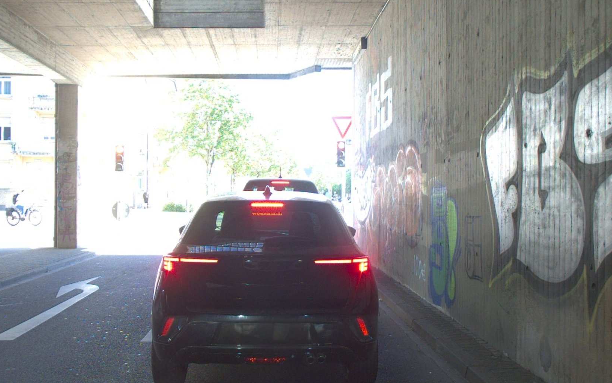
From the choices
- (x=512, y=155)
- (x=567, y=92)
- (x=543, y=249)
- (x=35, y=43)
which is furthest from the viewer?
(x=35, y=43)

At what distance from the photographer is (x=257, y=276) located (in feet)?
13.9

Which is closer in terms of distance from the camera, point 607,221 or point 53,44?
point 607,221

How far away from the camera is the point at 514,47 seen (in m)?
5.54

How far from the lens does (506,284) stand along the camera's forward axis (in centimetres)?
573

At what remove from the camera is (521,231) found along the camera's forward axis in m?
5.38

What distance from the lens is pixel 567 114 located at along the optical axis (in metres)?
4.55

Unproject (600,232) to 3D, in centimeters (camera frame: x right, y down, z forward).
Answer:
(199, 26, 409)

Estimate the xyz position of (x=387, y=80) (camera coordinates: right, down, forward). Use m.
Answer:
(1.54, -2.01, 11.43)

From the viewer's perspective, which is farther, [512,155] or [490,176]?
[490,176]

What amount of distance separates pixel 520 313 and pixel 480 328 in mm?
1020

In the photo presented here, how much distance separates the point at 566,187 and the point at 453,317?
2.98 m

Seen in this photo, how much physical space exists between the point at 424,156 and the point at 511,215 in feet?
10.4

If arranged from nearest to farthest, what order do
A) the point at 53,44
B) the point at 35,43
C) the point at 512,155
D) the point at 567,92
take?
the point at 567,92, the point at 512,155, the point at 35,43, the point at 53,44

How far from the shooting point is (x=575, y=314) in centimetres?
444

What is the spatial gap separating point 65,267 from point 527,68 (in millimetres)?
10214

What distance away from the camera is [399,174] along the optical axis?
10.5 m

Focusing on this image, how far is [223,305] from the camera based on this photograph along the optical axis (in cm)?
426

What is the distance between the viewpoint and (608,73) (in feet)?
13.2

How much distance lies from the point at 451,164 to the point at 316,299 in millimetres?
3617

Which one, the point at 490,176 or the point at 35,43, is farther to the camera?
the point at 35,43

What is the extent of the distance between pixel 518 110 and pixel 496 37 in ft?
3.19

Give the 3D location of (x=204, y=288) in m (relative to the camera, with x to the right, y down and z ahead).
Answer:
(-0.72, 0.66, 4.27)
